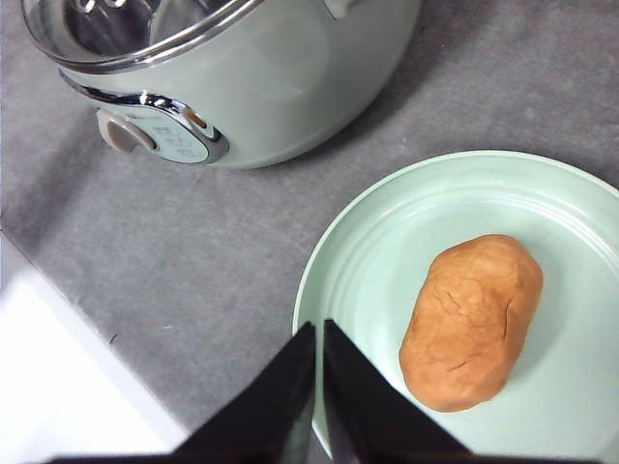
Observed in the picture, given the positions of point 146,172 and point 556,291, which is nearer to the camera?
point 556,291

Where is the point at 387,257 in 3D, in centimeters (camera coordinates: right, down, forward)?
(4.4, 1.7, 27.4)

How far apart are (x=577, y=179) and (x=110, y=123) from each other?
26.8 centimetres

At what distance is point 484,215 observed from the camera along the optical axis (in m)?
0.260

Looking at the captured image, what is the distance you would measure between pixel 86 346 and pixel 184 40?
0.857 feet

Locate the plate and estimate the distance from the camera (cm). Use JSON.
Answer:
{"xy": [358, 280], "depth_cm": 27.5}

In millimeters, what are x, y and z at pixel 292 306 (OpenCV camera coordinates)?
(-17, 51, 295)

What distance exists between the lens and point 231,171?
0.352 m

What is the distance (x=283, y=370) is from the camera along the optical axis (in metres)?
0.094

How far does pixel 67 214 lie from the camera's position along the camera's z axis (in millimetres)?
411

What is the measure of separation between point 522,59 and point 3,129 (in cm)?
53.6

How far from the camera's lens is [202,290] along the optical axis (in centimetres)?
32.7

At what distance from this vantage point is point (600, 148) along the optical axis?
25.3 cm

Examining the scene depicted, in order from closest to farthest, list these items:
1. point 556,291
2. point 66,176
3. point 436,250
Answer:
1. point 556,291
2. point 436,250
3. point 66,176

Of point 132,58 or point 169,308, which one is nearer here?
point 132,58

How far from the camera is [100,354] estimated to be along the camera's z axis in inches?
13.53

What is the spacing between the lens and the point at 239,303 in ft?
1.023

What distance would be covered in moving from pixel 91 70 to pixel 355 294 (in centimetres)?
19.6
